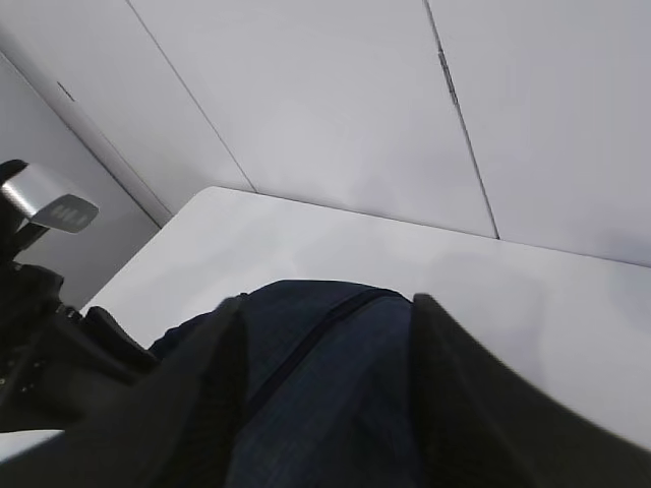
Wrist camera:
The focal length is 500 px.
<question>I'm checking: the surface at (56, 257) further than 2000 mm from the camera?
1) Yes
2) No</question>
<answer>2</answer>
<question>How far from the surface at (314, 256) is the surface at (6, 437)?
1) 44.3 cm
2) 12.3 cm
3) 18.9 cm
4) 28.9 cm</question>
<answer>1</answer>
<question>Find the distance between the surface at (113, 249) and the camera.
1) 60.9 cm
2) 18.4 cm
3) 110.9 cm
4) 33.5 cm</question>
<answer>3</answer>
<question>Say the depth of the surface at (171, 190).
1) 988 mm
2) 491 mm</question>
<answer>1</answer>
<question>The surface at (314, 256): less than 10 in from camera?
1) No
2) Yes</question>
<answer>1</answer>
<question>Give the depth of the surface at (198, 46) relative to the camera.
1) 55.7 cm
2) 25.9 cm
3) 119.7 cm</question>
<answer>1</answer>
